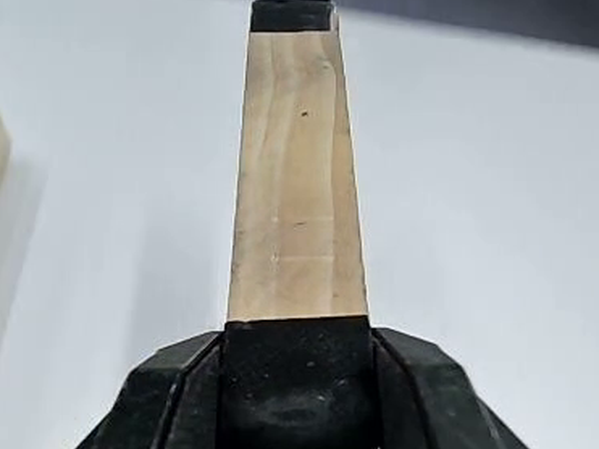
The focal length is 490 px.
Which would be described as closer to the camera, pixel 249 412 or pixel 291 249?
pixel 249 412

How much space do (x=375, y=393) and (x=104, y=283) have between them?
0.370 feet

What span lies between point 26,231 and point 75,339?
0.166ft

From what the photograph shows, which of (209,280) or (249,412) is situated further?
(209,280)

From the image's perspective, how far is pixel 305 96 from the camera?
0.144 meters

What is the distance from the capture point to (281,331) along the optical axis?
0.092m

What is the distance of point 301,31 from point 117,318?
0.106 meters

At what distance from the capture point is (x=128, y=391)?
6.7 cm

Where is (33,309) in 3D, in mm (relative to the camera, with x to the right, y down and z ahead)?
(-83, 27, 152)

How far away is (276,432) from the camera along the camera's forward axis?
0.264 feet

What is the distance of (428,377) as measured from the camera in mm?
69

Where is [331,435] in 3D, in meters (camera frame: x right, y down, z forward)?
(0.006, 0.036, 0.080)

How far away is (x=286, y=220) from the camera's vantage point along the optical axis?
4.47 inches

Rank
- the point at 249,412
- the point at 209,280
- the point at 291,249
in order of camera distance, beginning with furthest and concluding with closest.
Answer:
the point at 209,280, the point at 291,249, the point at 249,412

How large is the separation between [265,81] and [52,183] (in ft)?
0.330

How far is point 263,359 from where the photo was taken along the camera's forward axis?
0.089 metres

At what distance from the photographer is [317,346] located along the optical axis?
9.0cm

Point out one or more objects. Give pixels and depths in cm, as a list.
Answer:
- short crossbar [293, 172]: 12.4 cm
